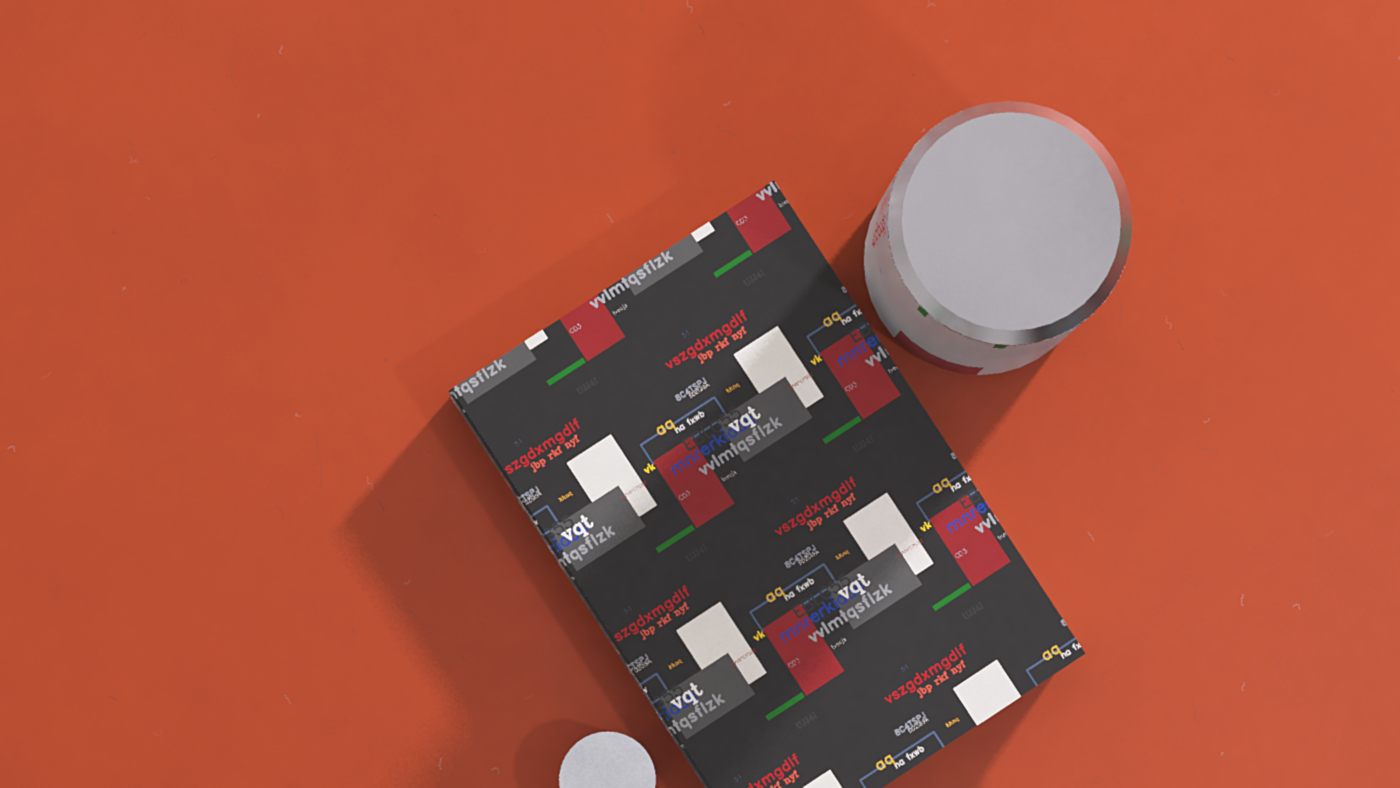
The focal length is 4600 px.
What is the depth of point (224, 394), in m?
1.479
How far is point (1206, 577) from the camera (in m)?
1.484
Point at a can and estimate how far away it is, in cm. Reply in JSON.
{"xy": [997, 237], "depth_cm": 138.0}
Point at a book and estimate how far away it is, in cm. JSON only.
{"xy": [765, 514], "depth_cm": 145.6}
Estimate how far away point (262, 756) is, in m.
1.469
